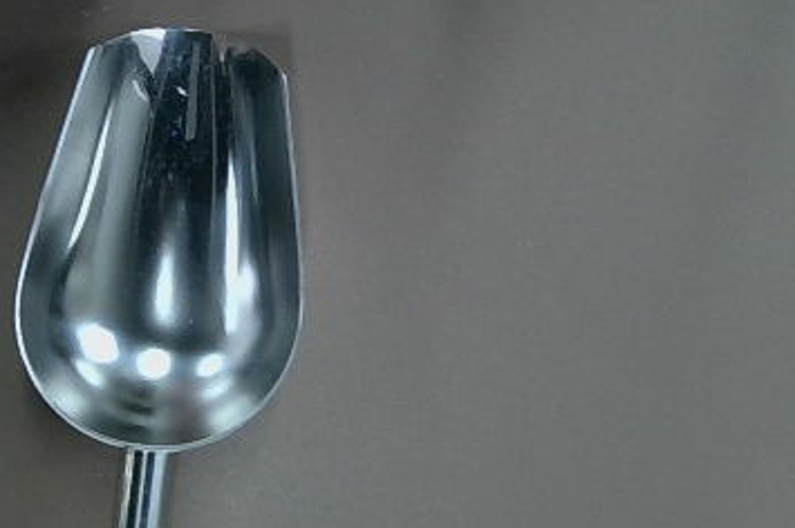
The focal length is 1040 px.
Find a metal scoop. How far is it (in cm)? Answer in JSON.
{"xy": [157, 298], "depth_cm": 35.9}
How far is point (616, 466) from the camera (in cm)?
40.6
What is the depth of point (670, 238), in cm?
39.0
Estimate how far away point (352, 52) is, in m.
0.378
